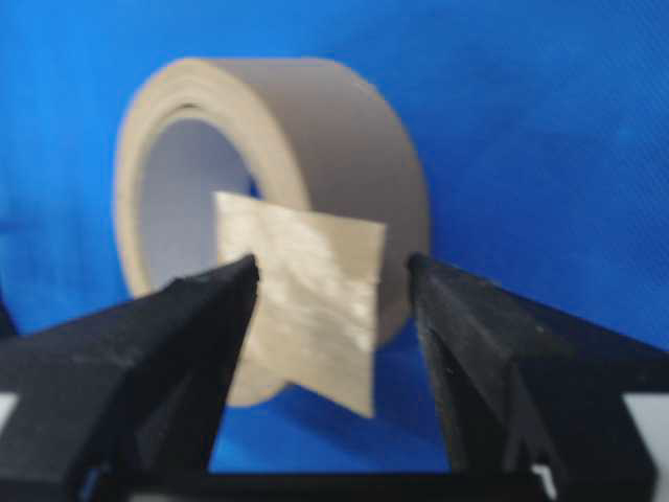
Distance of the point at <116, 135> from the lens in centimetres? Leave out the unit.
31.3

How far away does the point at <65, 263> sit from the point where this was shot in centimetres? Leave out the unit.
38.3

Determine the distance from the point at <116, 135> to the point at <366, 367>. Use centimetres. Leave out the unit.
20.7

